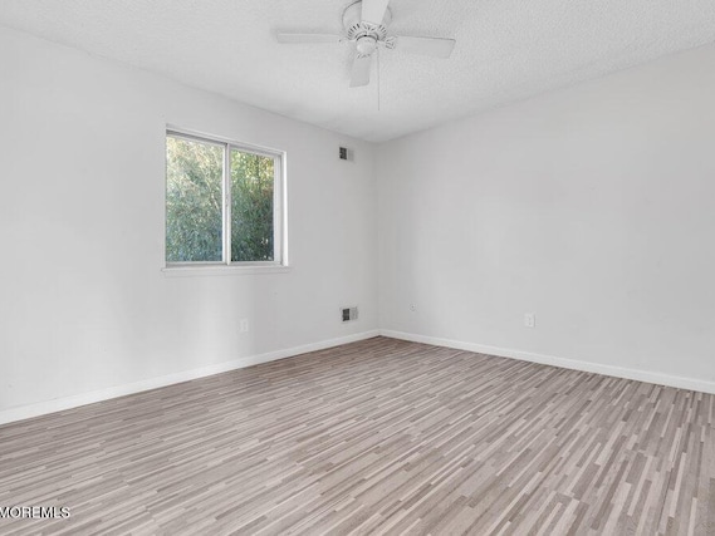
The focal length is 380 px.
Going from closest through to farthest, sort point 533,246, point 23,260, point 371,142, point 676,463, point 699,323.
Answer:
point 676,463
point 23,260
point 699,323
point 533,246
point 371,142

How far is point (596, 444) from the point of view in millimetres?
2057

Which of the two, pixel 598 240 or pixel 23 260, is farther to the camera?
pixel 598 240

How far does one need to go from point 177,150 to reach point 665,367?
14.2ft

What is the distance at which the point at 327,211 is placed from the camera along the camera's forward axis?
4.39m

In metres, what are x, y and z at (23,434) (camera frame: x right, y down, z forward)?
(-1.96, 0.98, 2.18)

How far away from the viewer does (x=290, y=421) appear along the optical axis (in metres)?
2.36

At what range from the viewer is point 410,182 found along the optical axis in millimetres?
4698

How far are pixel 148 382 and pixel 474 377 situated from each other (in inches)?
104

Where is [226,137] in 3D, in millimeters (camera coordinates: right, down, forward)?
(-1215, -1211, 3496)

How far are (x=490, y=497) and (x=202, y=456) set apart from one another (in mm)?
1391

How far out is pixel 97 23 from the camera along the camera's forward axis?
7.75 ft

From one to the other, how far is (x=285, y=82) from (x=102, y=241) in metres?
1.93

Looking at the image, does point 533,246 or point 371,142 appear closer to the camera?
point 533,246

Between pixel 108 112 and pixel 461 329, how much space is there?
12.5 feet

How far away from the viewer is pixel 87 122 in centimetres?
267

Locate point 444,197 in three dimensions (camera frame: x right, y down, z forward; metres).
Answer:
(0.99, -0.80, 4.38)

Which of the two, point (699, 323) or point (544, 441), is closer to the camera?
point (544, 441)

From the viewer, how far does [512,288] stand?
384 centimetres

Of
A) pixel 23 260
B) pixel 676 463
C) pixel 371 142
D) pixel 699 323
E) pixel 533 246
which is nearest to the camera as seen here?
pixel 676 463

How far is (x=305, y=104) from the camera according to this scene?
12.1ft

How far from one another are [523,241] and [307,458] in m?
2.90

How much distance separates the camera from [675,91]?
9.66 feet
